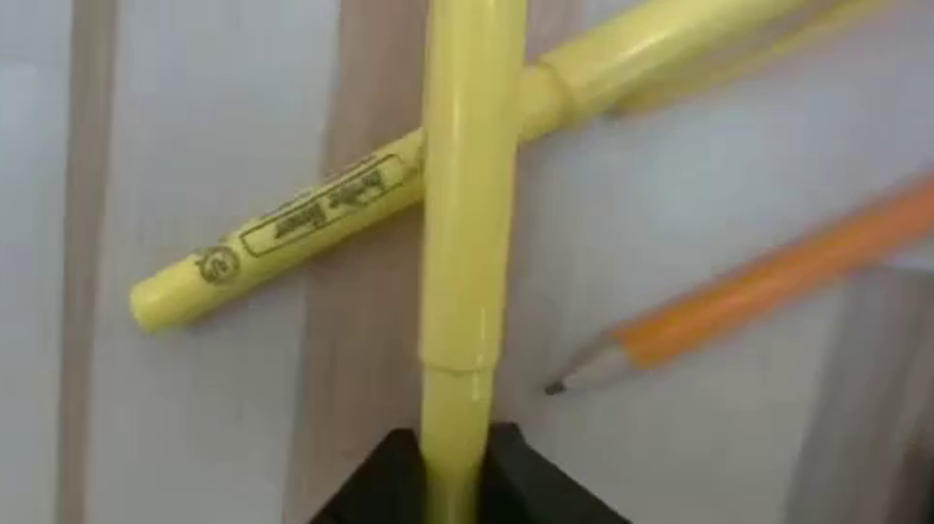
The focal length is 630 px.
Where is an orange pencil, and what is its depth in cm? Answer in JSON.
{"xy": [644, 343], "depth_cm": 9.7}
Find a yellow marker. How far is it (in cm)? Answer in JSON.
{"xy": [476, 29], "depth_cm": 7.2}
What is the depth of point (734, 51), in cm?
9.2
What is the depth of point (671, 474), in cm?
10.6
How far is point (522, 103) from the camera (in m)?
0.08
